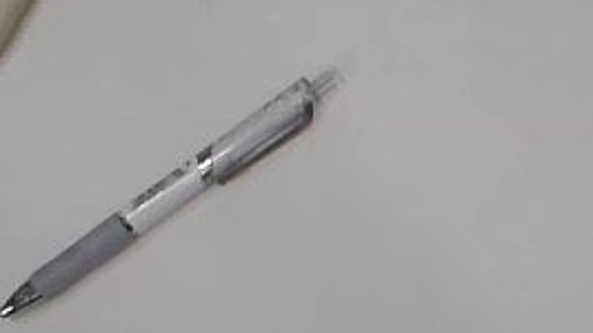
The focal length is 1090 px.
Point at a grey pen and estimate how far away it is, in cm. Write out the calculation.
Pixel: (289, 112)
Endpoints: (5, 316), (339, 77)
Span in pixels = √((339 - 5)² + (316 - 77)²) = 411 px
True span ≈ 14.9 cm
Depth = focal length × true span / span in pixels = 1090 × 14.9 / 411 = 39.5 cm
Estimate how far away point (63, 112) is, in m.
0.413
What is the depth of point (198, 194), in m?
0.402
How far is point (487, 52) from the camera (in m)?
0.409
